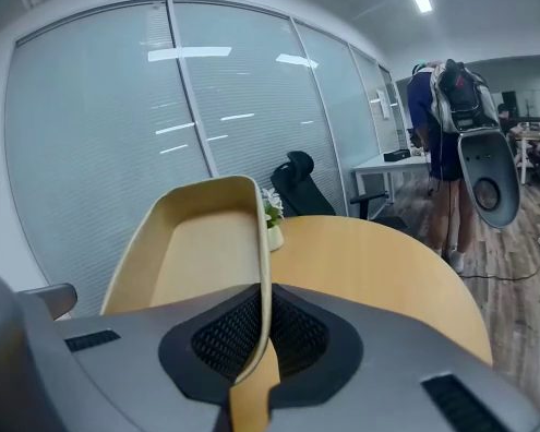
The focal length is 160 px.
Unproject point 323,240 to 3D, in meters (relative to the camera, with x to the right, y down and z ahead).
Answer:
(0.170, 0.080, 0.511)

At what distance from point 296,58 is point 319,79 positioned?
0.277 meters

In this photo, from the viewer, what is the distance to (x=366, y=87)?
1.584m

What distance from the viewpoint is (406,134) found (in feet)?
8.260

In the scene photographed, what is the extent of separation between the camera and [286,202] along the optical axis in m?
0.737

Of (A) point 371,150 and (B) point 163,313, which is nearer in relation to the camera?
(B) point 163,313

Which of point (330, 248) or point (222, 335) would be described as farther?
point (330, 248)

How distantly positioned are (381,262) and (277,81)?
1225mm

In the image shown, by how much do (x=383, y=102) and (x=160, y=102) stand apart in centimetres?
287.0

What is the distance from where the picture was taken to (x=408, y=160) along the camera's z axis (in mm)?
1099

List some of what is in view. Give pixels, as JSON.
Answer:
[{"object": "backpack", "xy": [452, 127]}]

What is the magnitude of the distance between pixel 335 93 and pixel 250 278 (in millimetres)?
1778

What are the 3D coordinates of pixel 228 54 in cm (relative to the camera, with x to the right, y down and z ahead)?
(-26.1, -99.7, 73.2)

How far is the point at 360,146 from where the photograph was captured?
1541 mm

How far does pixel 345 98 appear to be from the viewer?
4.423 ft

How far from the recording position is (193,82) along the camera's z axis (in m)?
0.678

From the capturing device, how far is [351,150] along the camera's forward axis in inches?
57.21

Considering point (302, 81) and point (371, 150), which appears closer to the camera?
point (302, 81)
